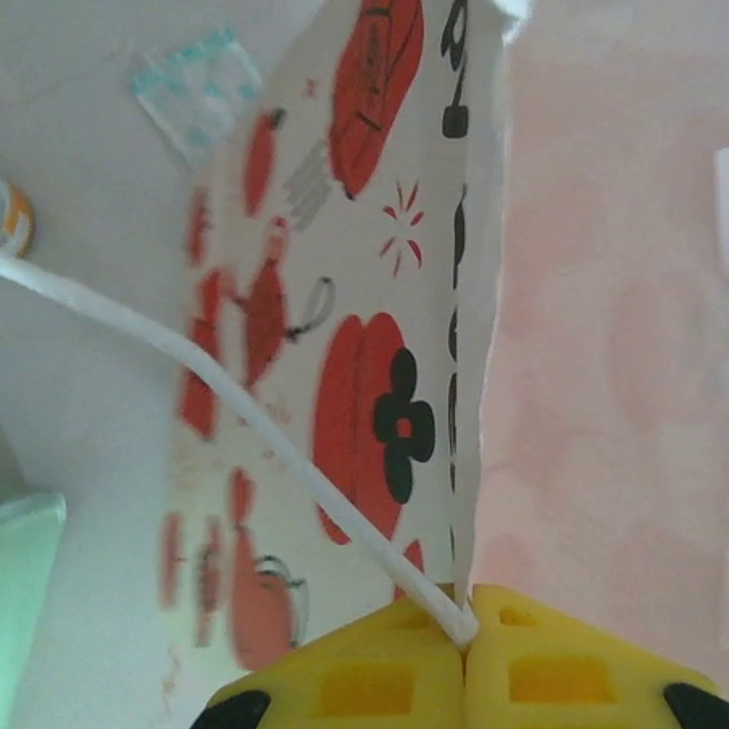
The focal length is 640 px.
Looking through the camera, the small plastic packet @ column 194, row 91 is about 34.8 cm away.
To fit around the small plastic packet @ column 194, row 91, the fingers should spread 6.5 cm.
